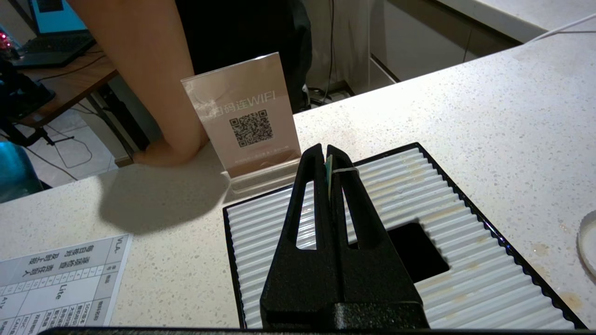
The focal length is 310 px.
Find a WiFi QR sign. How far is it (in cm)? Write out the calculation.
Position in the image: (242, 112)
Endpoints: (210, 139), (292, 115)
Size in the image = sqrt((292 - 210)^2 + (139 - 115)^2) = 85 px
True size ≈ 10.1 cm
Distance from the camera = focal length * true size / size in the image = 310 * 10.1 / 85 = 36.8 cm
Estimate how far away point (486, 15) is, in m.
0.63
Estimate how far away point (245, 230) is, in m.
0.17
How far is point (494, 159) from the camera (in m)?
0.36
